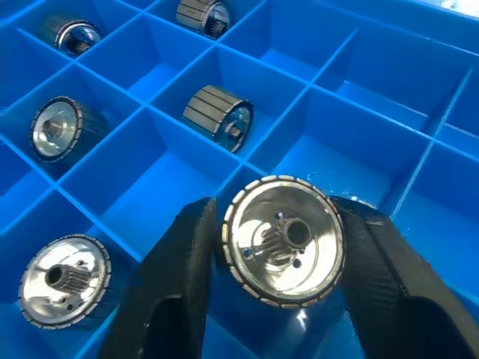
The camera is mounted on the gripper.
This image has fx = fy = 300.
Input: will need to grip the metal roller, how wide is it
Output: 37 mm.
